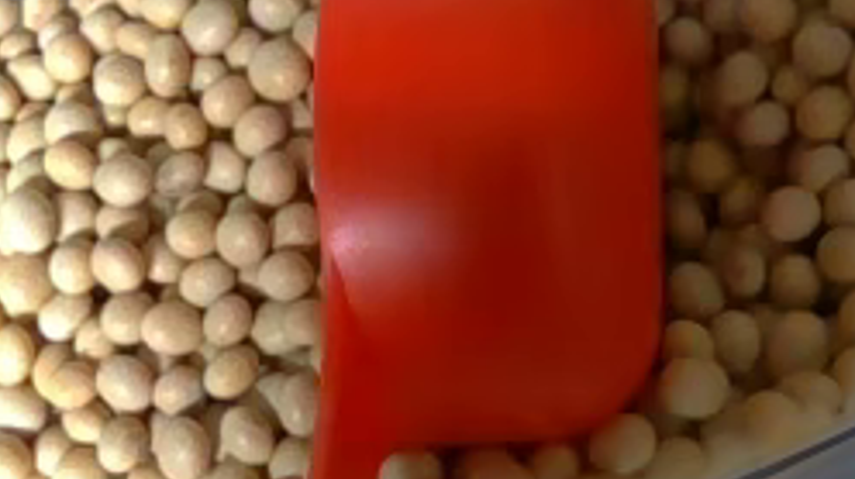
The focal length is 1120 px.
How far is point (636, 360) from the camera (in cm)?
11.4
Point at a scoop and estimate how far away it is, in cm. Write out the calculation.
Location: (487, 60)
Edges: (324, 285), (659, 297)
Size in pixels = √((659 − 324)² + (297 − 285)²) = 335 px
Real size ≈ 3.4 cm
Distance = focal length × real size / size in pixels = 1120 × 3.4 / 335 = 11.4 cm
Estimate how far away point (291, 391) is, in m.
0.130
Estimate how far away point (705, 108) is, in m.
0.135
